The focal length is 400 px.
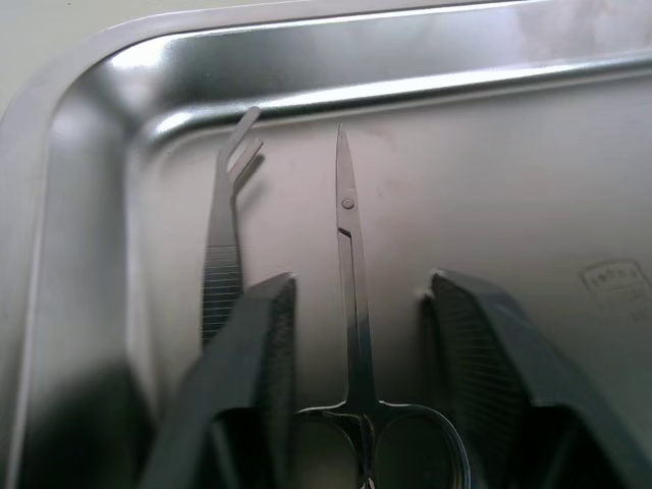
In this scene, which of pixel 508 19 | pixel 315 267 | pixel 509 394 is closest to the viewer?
pixel 509 394

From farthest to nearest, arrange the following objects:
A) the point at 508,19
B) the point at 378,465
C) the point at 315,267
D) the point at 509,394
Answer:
the point at 508,19, the point at 315,267, the point at 378,465, the point at 509,394

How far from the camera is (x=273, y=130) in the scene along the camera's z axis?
0.410 ft

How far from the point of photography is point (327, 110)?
12.8 centimetres

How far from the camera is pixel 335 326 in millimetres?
100

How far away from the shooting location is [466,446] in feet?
0.271

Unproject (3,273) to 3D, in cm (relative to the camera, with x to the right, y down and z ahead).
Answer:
(-6.9, 0.7, 8.4)

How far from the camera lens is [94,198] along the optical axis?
0.101m

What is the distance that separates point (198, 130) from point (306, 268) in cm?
5.7

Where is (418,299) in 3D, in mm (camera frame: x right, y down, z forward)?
(24, 15, 103)

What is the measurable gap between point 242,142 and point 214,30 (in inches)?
1.34

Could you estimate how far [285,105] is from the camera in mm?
129

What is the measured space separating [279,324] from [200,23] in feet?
0.318

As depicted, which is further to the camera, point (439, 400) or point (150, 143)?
point (150, 143)

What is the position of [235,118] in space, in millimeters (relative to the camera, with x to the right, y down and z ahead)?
(-29, -39, 127)

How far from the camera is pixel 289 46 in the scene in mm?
126

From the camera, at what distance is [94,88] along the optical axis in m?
0.105

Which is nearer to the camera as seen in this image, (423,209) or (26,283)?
(26,283)

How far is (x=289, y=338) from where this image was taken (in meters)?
0.083

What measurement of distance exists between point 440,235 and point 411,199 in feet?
0.048

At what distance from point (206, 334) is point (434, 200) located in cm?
7.6

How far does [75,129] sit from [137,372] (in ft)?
0.208

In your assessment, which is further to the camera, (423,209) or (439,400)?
(423,209)
